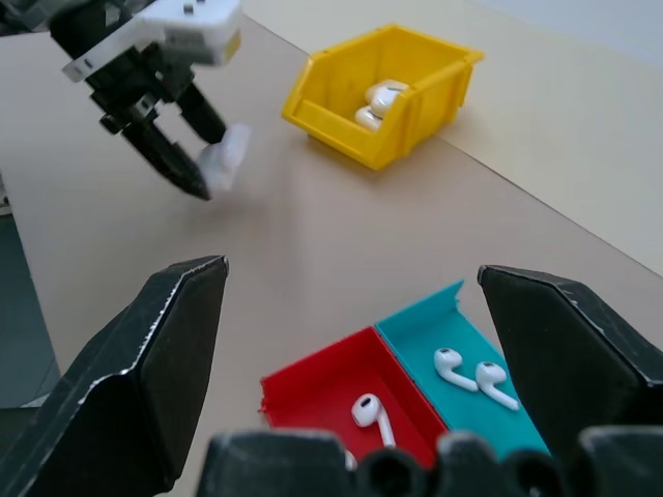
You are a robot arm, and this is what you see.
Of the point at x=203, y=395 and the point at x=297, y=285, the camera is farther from the point at x=297, y=285.
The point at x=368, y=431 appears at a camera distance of 21.8 cm.
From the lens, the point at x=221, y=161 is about 32.4 cm away.
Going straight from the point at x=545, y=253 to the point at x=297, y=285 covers 19.3 cm.
